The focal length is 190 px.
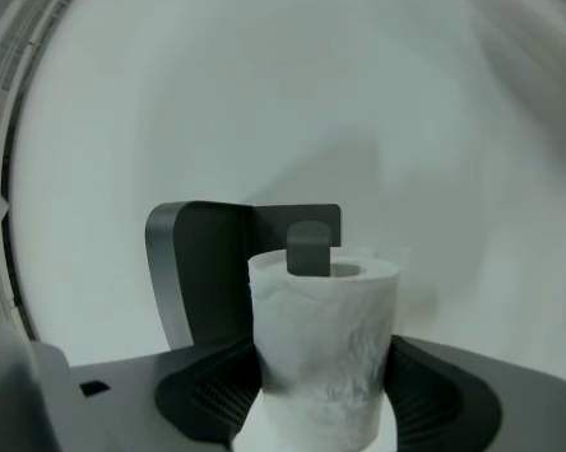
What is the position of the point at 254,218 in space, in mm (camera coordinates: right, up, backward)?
(-26, 7, -174)

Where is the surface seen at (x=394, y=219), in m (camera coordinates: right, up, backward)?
(0.092, 0.006, -0.143)

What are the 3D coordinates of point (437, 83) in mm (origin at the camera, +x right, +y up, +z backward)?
(136, 139, -121)

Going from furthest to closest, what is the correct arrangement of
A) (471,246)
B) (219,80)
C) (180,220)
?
(219,80) > (471,246) > (180,220)

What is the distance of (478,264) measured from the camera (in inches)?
4.76

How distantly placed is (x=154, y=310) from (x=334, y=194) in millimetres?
256

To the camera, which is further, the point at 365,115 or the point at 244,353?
the point at 365,115

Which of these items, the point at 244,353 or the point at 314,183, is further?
the point at 314,183

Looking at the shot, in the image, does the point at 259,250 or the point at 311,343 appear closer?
the point at 311,343

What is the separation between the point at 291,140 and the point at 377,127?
75mm

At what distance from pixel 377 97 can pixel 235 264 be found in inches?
7.37

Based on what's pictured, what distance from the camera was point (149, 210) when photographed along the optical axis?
8.17 inches

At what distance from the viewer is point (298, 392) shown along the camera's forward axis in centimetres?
6.3

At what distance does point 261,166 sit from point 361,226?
0.101 m

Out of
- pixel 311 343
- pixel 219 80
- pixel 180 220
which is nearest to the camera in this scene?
pixel 311 343

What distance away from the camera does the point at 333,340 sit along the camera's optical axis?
0.058 m

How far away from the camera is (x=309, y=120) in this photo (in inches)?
6.16

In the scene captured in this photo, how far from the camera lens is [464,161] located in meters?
0.121

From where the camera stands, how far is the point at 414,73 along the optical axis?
0.127 meters

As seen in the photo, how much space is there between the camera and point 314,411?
0.197ft

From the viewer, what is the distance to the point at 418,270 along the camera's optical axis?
0.457ft

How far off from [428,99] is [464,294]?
189mm

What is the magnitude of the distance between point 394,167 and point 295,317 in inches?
5.64
